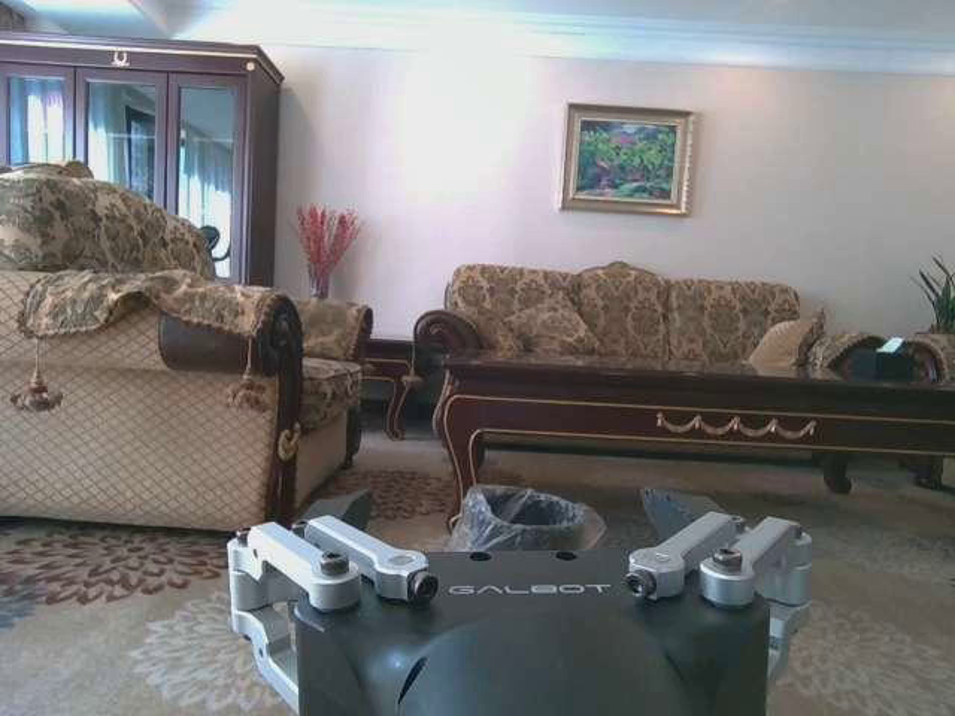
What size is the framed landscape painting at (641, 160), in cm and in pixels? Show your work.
True span ~ 77.4 cm
Opposite edges: (565, 156), (690, 163)
Span in pixels = sqrt((690 - 565)**2 + (163 - 156)**2) = 125 px
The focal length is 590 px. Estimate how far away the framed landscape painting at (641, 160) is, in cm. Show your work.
Depth = focal length * true span / span in pixels = 590 * 77.4 / 125 = 365.3 cm
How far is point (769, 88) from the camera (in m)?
3.591
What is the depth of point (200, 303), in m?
1.313
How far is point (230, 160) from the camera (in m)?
3.309
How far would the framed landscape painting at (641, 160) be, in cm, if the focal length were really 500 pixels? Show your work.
Depth = focal length * true span / span in pixels = 500 * 77.4 / 125 = 309.6 cm
